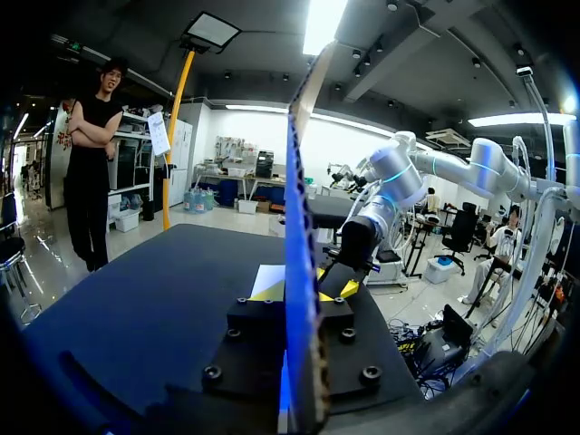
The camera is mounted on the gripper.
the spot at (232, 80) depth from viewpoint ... 3.83 m
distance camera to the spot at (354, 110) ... 4.11 m
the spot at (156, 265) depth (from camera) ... 0.39 m
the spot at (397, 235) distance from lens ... 1.91 m
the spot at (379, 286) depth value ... 1.77 m
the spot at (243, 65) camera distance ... 3.25 m
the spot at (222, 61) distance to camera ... 3.00 m
